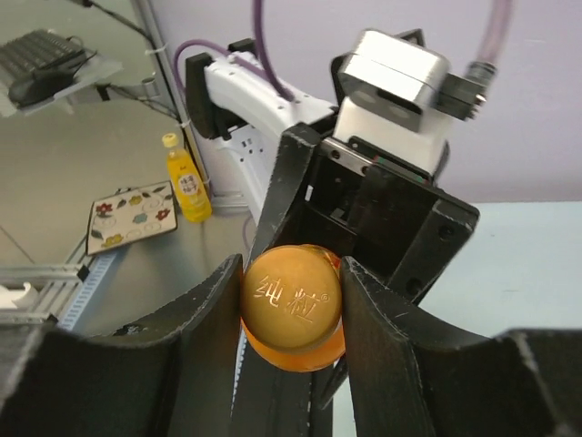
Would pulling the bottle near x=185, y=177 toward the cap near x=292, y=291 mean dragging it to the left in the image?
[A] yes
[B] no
[B] no
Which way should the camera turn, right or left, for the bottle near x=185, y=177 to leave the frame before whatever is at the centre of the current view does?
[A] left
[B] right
[B] right
